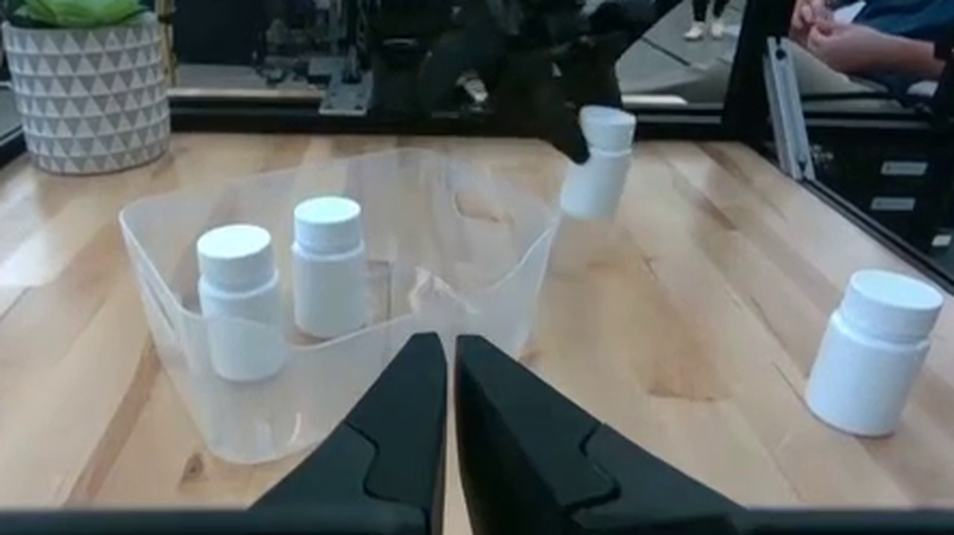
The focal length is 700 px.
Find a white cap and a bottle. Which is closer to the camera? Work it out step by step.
White cap: at (235, 256), depth ≈ 32.0 cm
Bottle: at (329, 246), depth ≈ 36.7 cm
Comparison: 32.0 < 36.7
Closer: white cap
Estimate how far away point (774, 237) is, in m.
0.52
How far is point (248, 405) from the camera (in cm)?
30.1
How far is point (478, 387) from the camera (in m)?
0.09
